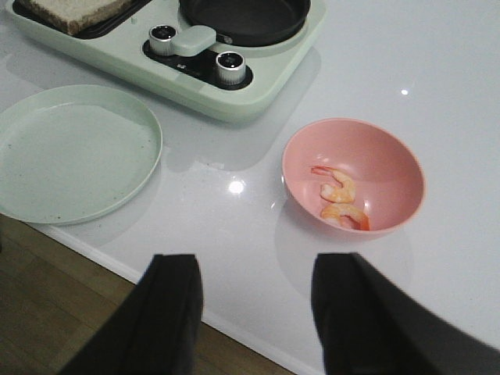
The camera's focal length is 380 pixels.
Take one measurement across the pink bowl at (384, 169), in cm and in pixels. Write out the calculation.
True size ≈ 13.1 cm
Opposite edges: (290, 139), (415, 212)
Size in the image = √((415 - 290)² + (212 - 139)²) = 145 px
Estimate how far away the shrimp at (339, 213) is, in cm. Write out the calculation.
True size ≈ 4.6 cm
Opposite edges: (322, 210), (368, 219)
Size in the image = √((368 - 322)² + (219 - 210)²) = 47 px
Distance = focal length · true size / size in the image = 380 · 4.6 / 47 = 37.2 cm
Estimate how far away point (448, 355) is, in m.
0.07
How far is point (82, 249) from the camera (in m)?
0.36
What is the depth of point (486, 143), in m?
0.48
